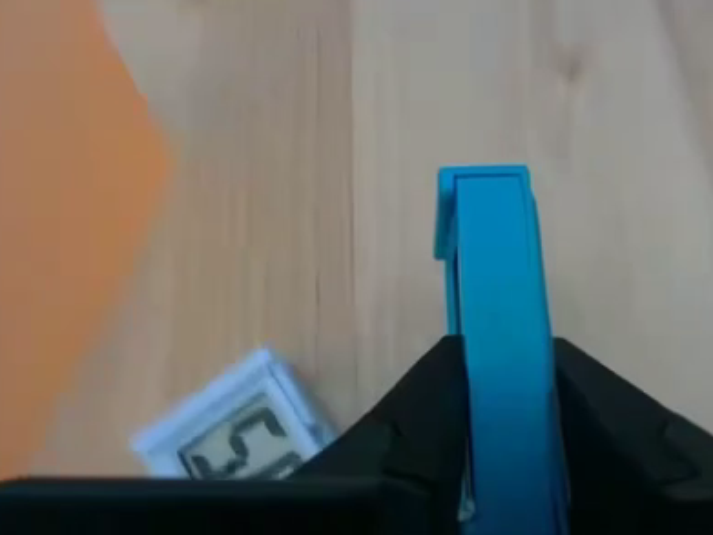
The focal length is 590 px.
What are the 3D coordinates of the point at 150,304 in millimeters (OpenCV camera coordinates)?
(-52, 9, 161)

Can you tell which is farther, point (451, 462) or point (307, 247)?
point (307, 247)

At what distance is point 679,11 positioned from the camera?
0.165 m

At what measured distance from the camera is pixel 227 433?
13.2cm

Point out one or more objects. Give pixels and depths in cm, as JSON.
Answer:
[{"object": "small white display clock", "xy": [230, 442], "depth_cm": 13.1}]

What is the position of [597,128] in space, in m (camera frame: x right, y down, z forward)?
(0.067, -0.039, 0.156)

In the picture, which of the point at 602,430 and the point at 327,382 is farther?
the point at 327,382

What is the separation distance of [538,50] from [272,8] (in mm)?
85

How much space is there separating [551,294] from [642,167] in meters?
0.045

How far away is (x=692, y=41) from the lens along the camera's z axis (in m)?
0.161

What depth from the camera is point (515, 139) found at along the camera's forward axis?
159 mm

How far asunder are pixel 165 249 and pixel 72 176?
3.9 cm

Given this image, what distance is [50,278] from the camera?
16.9cm

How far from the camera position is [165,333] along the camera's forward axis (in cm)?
15.7

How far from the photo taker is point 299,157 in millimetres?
169

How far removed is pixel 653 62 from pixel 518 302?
11.2 centimetres

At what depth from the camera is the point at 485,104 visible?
165 mm

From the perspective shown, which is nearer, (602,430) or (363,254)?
(602,430)
